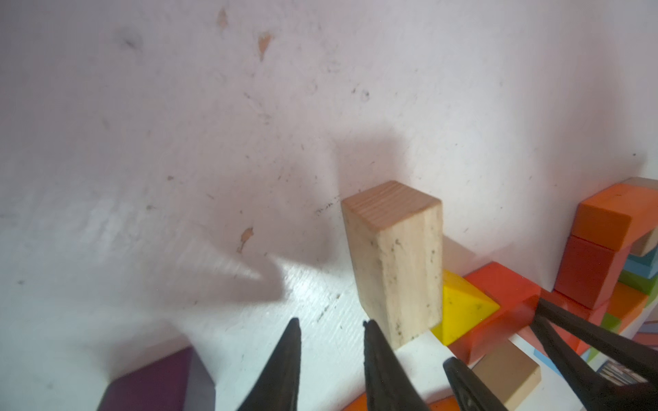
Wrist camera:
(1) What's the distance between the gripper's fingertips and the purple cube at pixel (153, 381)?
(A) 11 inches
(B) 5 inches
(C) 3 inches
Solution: (C) 3 inches
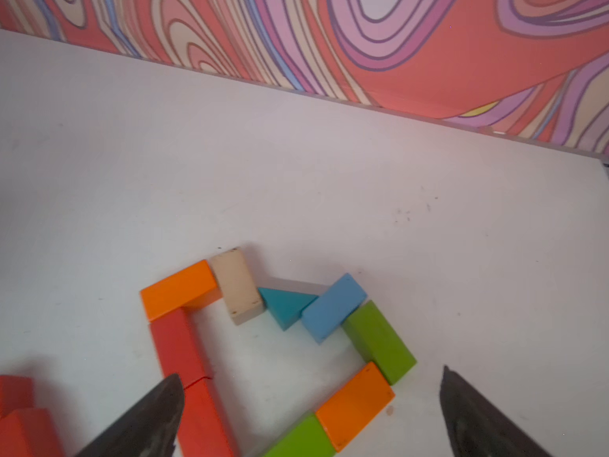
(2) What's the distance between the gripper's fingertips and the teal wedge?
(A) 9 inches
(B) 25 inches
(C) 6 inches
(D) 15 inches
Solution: (C) 6 inches
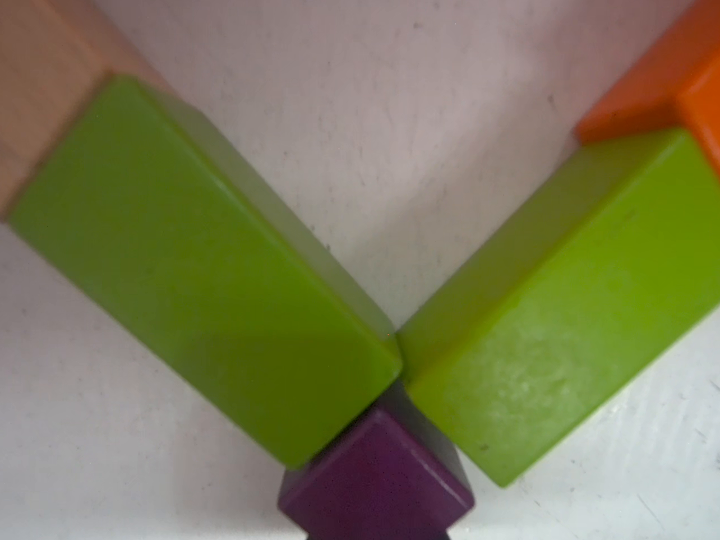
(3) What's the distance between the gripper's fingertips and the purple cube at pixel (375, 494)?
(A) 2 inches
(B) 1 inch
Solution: (B) 1 inch
